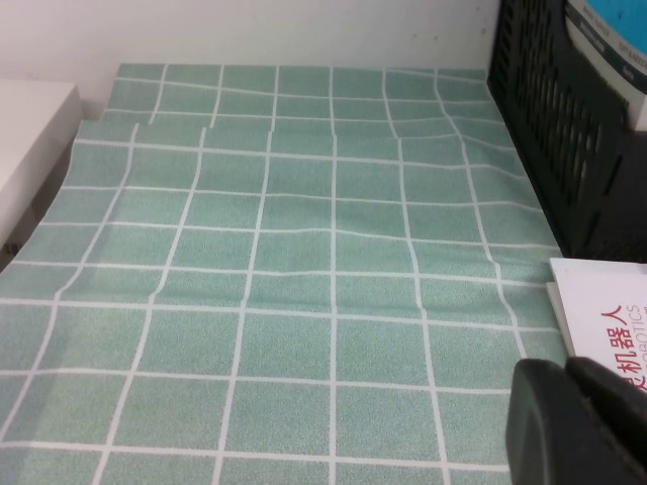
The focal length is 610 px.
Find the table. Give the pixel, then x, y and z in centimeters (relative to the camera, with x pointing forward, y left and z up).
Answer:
[302,302], at (34.2, 1.2, -3.0)

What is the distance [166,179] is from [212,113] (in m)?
0.108

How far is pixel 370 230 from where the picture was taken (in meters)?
0.398

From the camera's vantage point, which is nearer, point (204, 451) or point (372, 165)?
point (204, 451)

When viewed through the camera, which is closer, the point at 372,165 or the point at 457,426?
the point at 457,426

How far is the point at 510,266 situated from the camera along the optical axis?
376 millimetres

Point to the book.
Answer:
(607, 312)

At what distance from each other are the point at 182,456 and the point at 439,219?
0.227m

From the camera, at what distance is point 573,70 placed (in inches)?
15.20

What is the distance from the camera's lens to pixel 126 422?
0.279 metres

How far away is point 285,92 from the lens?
55.2 centimetres

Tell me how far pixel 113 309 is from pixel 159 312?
0.079ft

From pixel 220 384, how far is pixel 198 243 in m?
0.112

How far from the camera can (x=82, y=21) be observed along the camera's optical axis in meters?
0.547

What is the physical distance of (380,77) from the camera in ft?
1.904

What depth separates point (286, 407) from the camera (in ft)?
0.945

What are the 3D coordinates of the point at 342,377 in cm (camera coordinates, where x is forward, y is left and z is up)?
(30.3, -0.8, -6.4)

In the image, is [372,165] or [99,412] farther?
[372,165]

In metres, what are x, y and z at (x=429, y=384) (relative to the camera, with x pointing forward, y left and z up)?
(0.302, -0.051, -0.067)
